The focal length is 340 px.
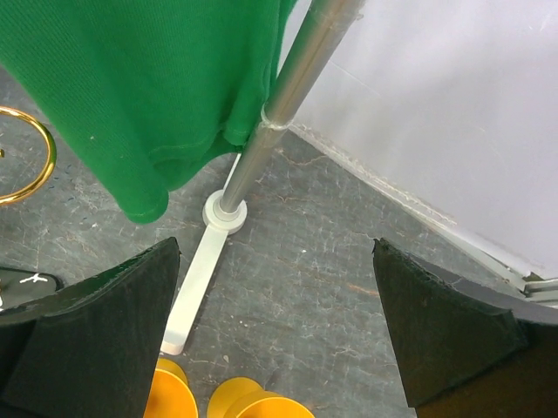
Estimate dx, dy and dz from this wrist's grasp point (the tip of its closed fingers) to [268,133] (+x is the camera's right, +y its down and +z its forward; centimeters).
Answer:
(-0.5, -7.4, 10.4)

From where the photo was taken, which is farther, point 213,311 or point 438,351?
point 213,311

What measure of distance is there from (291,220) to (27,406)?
445 millimetres

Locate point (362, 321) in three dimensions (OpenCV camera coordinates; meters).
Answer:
(0.119, 0.159, 0.483)

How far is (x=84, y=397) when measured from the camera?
7.8 centimetres

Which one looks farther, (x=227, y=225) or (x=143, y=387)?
(x=227, y=225)

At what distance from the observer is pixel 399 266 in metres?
0.118

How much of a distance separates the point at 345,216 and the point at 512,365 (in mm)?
473

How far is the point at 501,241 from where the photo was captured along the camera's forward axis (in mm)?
556

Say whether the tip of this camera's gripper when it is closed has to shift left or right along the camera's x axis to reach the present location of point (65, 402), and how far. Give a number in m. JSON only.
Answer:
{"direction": "left", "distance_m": 0.045}

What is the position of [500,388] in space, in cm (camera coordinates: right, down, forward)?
(4.5, 3.6, 6.8)

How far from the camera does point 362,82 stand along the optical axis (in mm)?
422

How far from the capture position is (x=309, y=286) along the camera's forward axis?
0.478 meters

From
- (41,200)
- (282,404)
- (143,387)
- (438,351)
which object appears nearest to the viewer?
(438,351)

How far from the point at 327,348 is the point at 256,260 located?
0.152 metres

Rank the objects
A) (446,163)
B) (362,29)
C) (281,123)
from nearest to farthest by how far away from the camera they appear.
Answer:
1. (281,123)
2. (362,29)
3. (446,163)

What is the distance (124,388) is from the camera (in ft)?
0.316

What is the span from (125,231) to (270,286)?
20.4 centimetres

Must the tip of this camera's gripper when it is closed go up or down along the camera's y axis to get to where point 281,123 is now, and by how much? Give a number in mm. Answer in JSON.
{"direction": "up", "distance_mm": 79}

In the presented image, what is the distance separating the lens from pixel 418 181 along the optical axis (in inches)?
20.66

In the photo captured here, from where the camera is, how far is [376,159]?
52.6 centimetres

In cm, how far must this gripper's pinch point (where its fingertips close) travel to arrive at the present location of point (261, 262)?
32.7

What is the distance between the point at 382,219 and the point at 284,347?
0.823 feet

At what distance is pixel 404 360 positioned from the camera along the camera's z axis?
0.114 meters

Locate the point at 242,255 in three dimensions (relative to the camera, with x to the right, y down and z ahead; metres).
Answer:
(-0.049, 0.062, 0.467)

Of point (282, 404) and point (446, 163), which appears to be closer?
point (282, 404)

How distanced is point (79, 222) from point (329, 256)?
0.337 meters
